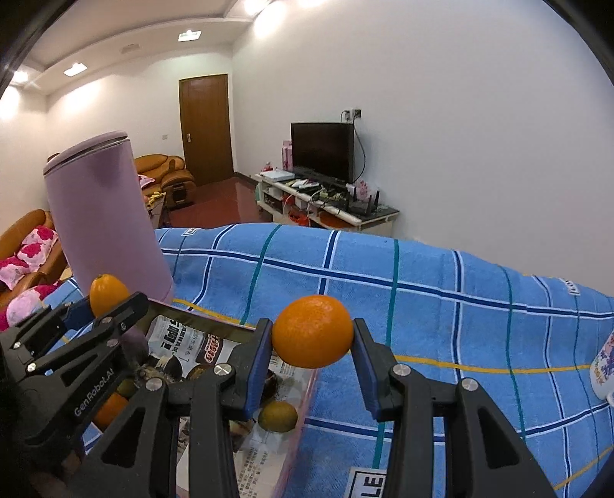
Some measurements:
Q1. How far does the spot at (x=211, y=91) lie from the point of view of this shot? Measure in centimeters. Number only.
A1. 303.8

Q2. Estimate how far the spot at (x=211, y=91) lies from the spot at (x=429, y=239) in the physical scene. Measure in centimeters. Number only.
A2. 414.9

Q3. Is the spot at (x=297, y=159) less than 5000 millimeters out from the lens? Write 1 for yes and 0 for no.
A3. 1

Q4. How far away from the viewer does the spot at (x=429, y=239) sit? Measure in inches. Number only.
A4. 52.7

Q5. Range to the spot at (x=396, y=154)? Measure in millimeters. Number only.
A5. 1323

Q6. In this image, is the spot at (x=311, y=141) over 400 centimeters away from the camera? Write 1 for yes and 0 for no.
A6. 0

